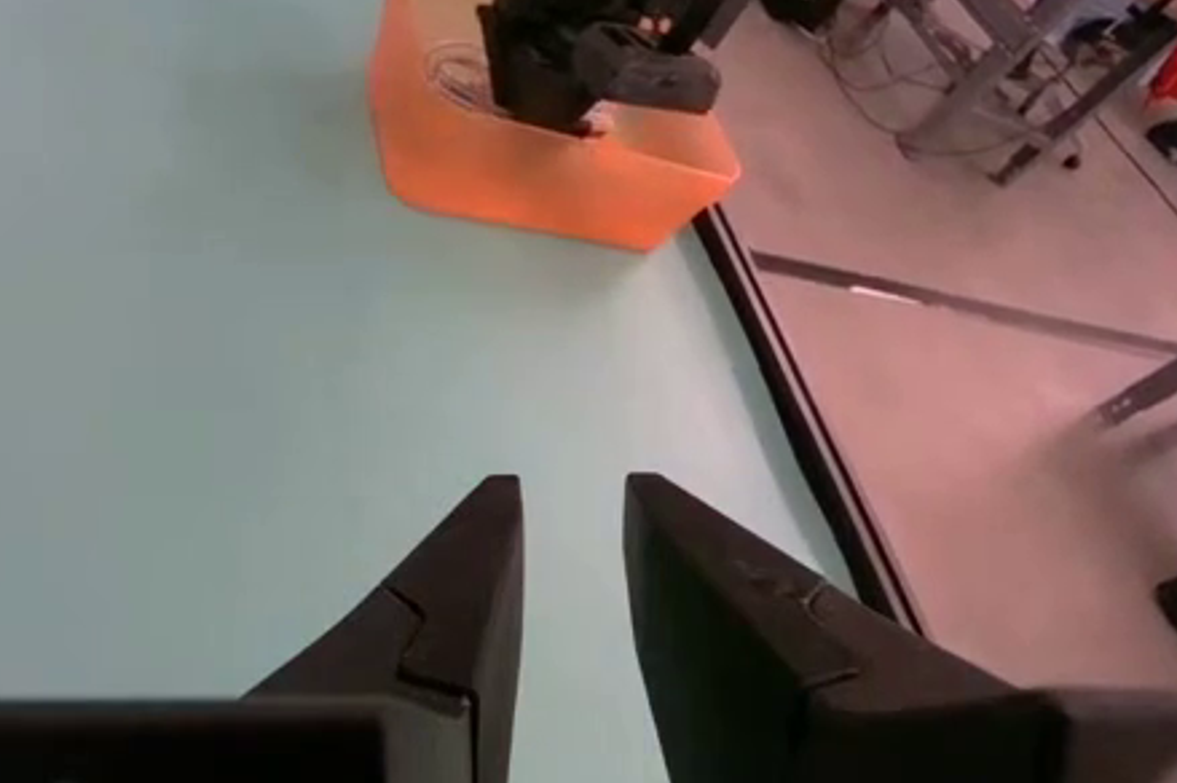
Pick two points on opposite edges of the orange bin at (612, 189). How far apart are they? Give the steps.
Physical size: about 18.4 cm
Edge pixels: (376, 43), (672, 232)
Size in the image = sqrt((672 - 376)^2 + (232 - 43)^2) = 351 px
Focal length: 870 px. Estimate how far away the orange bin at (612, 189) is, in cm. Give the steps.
Distance from the camera = focal length * physical size / size in the image = 870 * 18.4 / 351 = 45.6 cm
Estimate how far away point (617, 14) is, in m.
0.376
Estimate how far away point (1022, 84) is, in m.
3.120
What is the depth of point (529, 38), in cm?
39.6
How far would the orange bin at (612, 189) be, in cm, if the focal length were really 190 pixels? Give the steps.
Distance from the camera = focal length * physical size / size in the image = 190 * 18.4 / 351 = 10.0 cm
